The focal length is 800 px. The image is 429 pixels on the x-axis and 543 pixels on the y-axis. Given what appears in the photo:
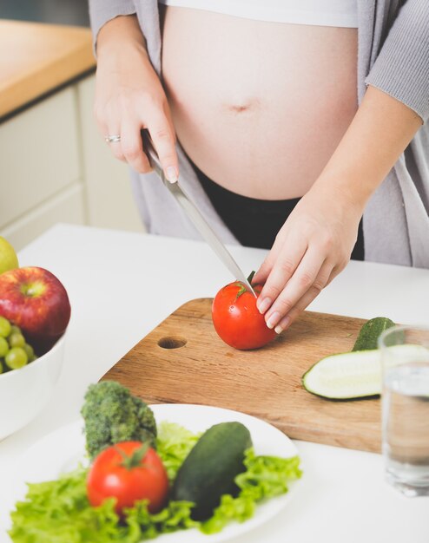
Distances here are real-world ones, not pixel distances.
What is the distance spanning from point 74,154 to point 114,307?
3.79 ft

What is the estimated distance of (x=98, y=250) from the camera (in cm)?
149

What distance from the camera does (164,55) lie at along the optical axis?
4.71ft

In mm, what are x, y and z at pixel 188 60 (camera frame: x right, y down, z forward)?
(-46, -368, 1400)

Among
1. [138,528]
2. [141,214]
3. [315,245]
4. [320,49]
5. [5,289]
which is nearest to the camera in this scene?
[138,528]

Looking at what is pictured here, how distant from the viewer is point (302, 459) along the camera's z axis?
2.94 feet

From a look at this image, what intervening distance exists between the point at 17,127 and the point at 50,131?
0.16 m

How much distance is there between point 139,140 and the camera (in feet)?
4.17

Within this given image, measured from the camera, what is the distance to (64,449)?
34.3 inches

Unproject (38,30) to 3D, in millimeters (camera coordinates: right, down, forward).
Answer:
(-536, -735, 2453)

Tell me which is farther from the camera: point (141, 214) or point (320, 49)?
point (141, 214)

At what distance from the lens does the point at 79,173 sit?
2.38 m

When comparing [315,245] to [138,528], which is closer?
[138,528]

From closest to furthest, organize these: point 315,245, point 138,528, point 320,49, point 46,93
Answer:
point 138,528 → point 315,245 → point 320,49 → point 46,93

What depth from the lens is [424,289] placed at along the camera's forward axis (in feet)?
4.31

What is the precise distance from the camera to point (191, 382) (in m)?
1.03

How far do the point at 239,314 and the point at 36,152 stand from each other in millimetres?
1250

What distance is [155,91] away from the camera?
4.38ft

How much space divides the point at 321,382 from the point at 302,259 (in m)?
0.19

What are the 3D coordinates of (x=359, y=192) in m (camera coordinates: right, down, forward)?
(0.20, -0.11, 1.13)

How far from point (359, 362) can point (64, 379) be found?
393mm

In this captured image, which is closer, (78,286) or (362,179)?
(362,179)

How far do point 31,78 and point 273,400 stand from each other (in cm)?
133
